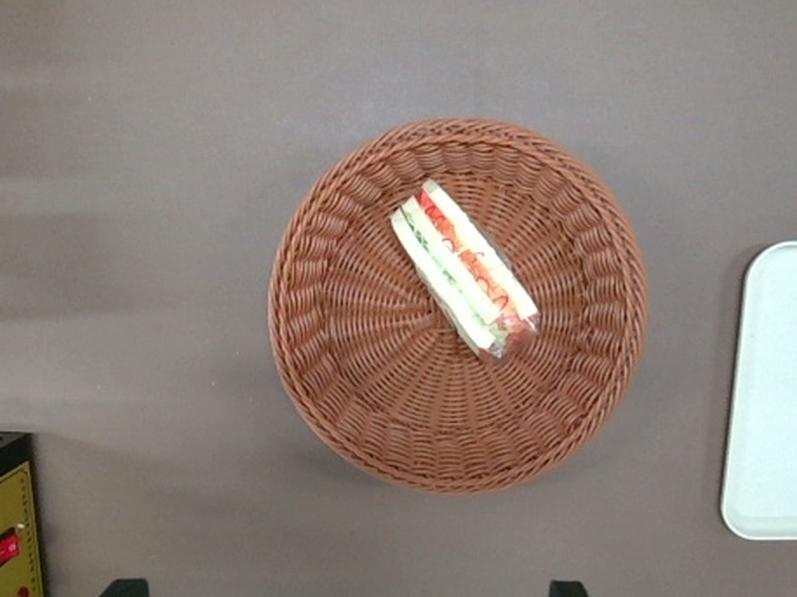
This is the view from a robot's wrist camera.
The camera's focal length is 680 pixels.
**Question:** Real-world size check: is the basket seen at (366, 368) or the sandwich larger?
**Answer:** The basket.

**Question:** So if the basket seen at (366, 368) were to go to where the sandwich seen at (467, 270) is, what's that move in the camera's left/right, up/down and forward/back? (in centimeters)
**Answer:** Right by 7.7 cm; up by 6.8 cm; back by 10.6 cm.

